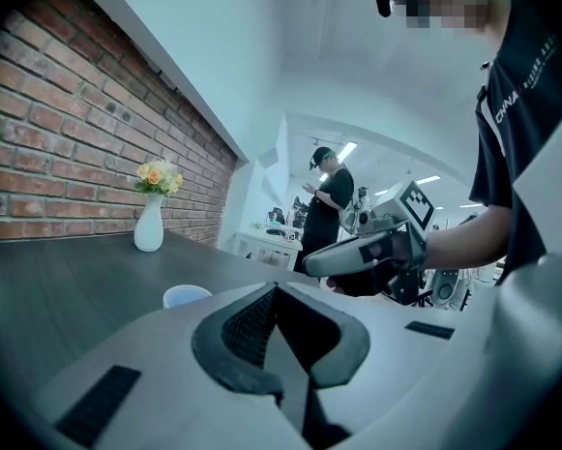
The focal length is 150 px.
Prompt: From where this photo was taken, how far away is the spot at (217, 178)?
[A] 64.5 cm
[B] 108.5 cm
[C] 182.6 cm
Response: [B] 108.5 cm

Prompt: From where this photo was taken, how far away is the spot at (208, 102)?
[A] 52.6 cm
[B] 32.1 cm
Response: [A] 52.6 cm

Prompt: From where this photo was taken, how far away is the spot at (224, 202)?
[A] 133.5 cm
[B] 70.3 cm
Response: [A] 133.5 cm

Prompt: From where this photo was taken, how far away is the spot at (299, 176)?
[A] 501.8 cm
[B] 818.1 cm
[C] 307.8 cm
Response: [A] 501.8 cm

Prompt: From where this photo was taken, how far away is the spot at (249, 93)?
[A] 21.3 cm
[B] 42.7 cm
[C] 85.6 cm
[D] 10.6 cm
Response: [C] 85.6 cm

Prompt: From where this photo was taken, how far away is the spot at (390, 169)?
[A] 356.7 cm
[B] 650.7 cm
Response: [A] 356.7 cm

